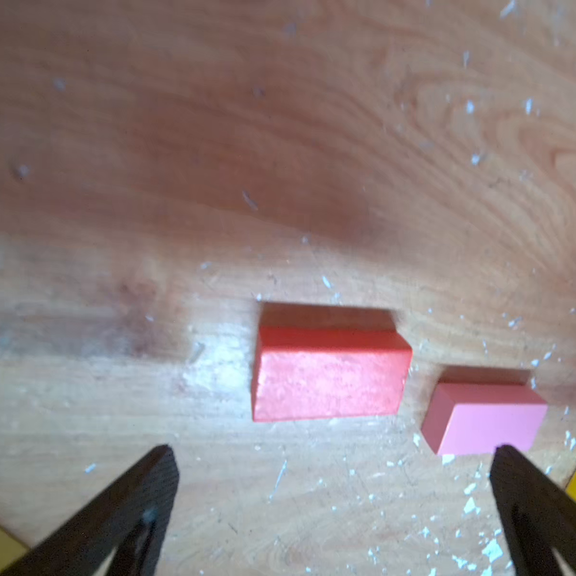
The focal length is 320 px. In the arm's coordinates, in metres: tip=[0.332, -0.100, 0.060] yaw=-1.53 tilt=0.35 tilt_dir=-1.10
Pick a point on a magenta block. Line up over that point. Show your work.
Magenta block: pixel (478, 416)
Where the gripper would land: (308, 399)
Gap right in the picture ≈ 0.081 m
Gap up in the picture ≈ -0.027 m
Picture right, in the arm's axes = (cos(yaw), sin(yaw)) = (cos(-1.53), sin(-1.53)) = (0.041, -0.999)
Picture up, in the arm's axes = (-sin(yaw), cos(yaw)) = (0.999, 0.041)
Move = gap right · picture right + gap up · picture up = 0.081 · (0.041, -0.999) + (-0.027) · (0.999, 0.041) = (-0.024, -0.082) m
Target = tip + move = (0.332, -0.100) + (-0.024, -0.082) = (0.308, -0.182) m
Distance to move = √((-0.024)² + (-0.082)²) = 0.085 m
Lined up before moving (within 0.02 m)? 0.085 ≥ 0.02, so no
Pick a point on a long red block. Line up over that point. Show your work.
Long red block: pixel (325, 373)
Where the gripper would land: (308, 399)
Gap right in the picture ≈ 0.007 m
Gap up in the picture ≈ 0.010 m
Picture right, in the arm's axes = (cos(yaw), sin(yaw)) = (cos(-1.53), sin(-1.53)) = (0.041, -0.999)
Picture up, in the arm's axes = (-sin(yaw), cos(yaw)) = (0.999, 0.041)
Move = gap right · picture right + gap up · picture up = 0.007 · (0.041, -0.999) + 0.010 · (0.999, 0.041) = (0.010, -0.007) m
Target = tip + move = (0.332, -0.100) + (0.010, -0.007) = (0.342, -0.107) m
Distance to move = √(0.010² + (-0.007)²) = 0.012 m
Lined up before moving (within 0.02 m)? 0.012 < 0.02, so yes
